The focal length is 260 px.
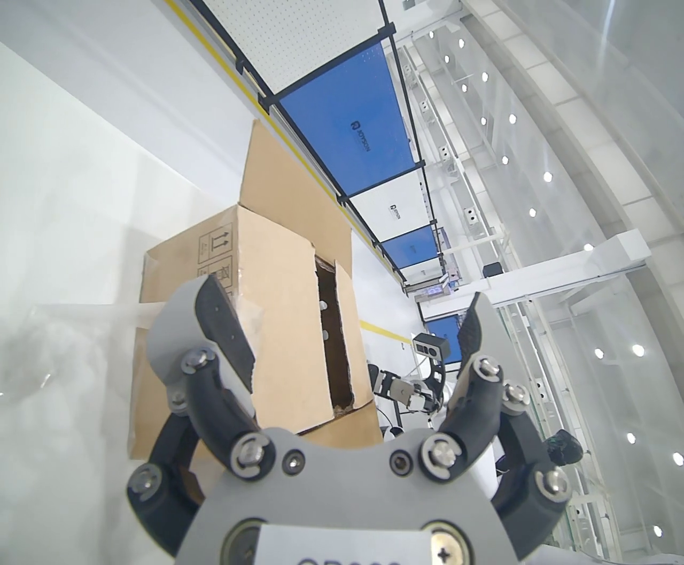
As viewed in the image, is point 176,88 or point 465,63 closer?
point 176,88

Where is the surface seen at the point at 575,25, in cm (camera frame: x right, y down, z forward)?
(396.7, -451.2, 378.8)

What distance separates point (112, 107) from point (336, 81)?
1687mm

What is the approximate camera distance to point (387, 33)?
1767 mm

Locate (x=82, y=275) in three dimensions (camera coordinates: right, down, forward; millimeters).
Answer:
(-277, -7, 249)

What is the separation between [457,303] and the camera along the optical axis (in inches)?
238.84

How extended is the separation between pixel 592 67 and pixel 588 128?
1.023 metres

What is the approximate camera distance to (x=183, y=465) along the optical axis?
71mm

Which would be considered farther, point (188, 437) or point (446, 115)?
point (446, 115)

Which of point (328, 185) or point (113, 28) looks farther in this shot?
point (328, 185)

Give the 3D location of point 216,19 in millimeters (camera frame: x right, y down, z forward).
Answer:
(-876, -1727, 1541)

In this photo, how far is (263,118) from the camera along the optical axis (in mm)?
2056

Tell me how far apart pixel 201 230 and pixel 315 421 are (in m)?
0.241

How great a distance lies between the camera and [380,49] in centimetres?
185.1

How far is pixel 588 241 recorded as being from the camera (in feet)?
15.529

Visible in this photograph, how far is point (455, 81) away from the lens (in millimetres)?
6070

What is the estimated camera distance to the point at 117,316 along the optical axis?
270 millimetres

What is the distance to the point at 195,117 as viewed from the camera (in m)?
1.320

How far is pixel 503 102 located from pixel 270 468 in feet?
25.767

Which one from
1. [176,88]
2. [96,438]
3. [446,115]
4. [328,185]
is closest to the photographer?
[96,438]

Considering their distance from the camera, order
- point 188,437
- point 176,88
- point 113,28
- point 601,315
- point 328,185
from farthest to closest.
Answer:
1. point 601,315
2. point 328,185
3. point 176,88
4. point 113,28
5. point 188,437

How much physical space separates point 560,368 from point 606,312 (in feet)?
5.196

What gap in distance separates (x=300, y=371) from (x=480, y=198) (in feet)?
24.398
